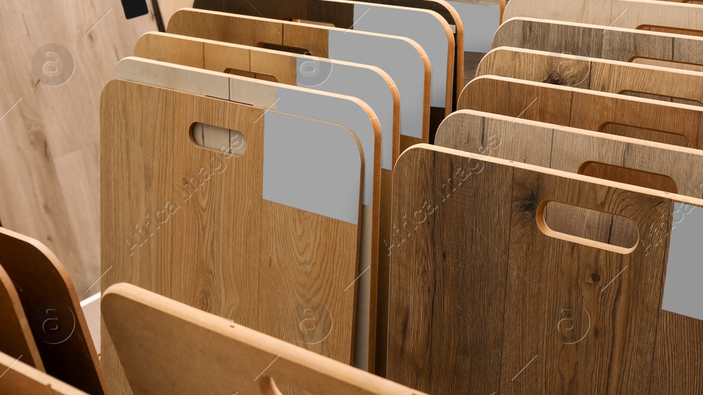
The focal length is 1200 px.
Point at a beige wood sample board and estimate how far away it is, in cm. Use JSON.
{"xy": [264, 195], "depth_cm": 137.4}
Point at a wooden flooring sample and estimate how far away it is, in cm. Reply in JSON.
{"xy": [46, 91], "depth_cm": 210.1}
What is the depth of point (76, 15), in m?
2.125
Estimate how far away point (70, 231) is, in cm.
220.5
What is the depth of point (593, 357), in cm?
118.3
